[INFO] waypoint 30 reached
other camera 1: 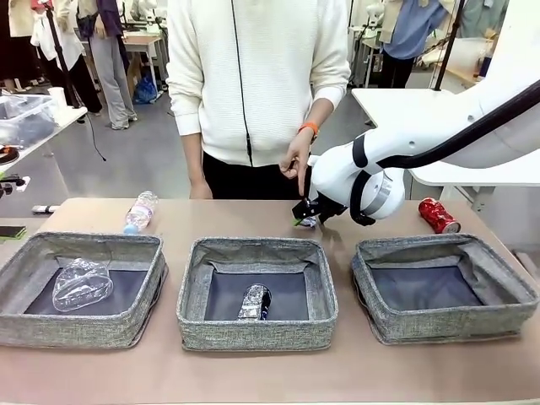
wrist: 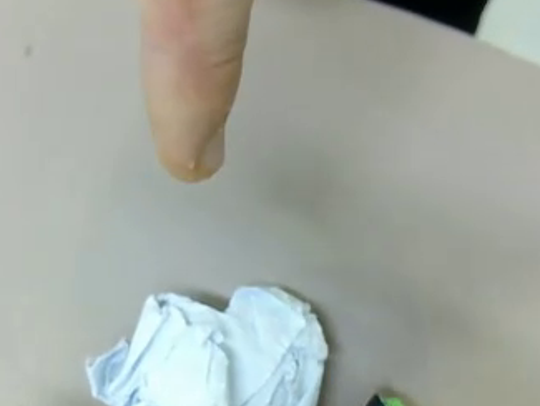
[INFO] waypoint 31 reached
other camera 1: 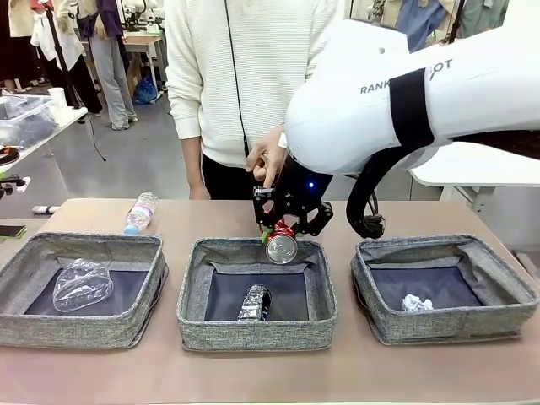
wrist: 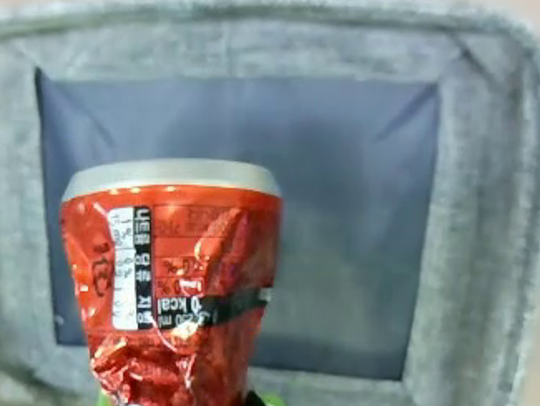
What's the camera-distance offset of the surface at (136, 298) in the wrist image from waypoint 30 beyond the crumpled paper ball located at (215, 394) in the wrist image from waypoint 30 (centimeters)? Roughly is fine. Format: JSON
{"estimate_cm": 4}
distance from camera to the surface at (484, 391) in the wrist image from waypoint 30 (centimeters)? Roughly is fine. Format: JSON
{"estimate_cm": 15}
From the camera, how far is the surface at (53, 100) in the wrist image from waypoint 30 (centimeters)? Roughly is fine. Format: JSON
{"estimate_cm": 18}
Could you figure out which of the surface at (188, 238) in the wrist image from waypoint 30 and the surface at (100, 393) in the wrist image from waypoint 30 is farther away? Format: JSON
{"estimate": "surface at (188, 238) in the wrist image from waypoint 30"}
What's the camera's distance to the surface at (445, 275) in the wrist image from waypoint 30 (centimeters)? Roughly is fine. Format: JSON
{"estimate_cm": 15}
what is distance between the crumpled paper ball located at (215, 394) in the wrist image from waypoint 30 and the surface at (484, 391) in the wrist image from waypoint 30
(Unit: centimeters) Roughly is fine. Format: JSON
{"estimate_cm": 7}
